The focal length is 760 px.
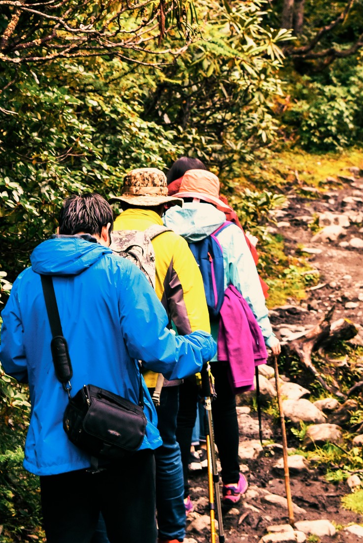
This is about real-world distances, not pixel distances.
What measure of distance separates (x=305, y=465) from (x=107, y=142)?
3.19m

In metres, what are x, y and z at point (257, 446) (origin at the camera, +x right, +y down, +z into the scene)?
(0.65, 1.50, 6.72)

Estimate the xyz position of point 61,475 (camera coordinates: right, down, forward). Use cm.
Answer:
(-53, 89, 345)

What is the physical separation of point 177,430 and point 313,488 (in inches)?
62.5

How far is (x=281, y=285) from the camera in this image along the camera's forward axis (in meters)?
10.1

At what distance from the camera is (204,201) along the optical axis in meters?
5.01

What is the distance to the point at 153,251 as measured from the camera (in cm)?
417

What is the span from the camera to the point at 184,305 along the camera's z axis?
4.25m

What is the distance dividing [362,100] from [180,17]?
12358mm

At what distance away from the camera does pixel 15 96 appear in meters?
5.02

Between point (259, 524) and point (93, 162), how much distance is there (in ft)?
9.63

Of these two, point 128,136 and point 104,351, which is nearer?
point 104,351

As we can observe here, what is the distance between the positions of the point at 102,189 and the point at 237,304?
5.55ft

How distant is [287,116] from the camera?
643 inches

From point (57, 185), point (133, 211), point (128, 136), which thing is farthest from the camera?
point (128, 136)

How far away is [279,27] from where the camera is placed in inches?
762

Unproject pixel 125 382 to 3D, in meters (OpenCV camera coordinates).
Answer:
(-0.25, 0.49, 3.49)

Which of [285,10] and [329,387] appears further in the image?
[285,10]

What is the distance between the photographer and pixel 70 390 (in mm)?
3356

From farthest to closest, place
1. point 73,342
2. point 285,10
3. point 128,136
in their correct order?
point 285,10, point 128,136, point 73,342

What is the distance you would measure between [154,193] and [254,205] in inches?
227

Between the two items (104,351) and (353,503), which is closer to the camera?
(104,351)

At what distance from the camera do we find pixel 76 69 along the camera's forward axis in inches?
230
